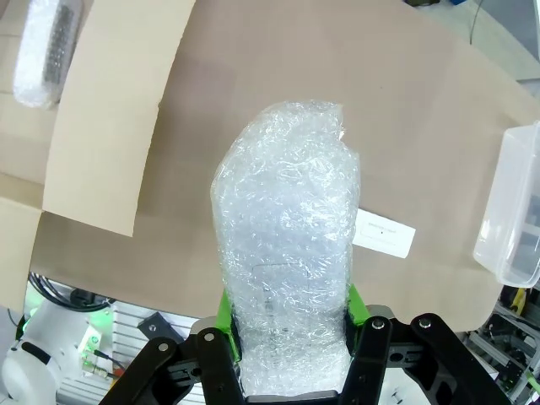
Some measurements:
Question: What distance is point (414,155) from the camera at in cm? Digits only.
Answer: 46.7

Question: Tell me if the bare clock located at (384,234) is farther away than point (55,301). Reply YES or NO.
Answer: NO

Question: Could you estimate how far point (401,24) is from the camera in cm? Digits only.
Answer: 41.9

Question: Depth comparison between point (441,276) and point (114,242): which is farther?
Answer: point (441,276)

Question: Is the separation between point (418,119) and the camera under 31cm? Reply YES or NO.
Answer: NO

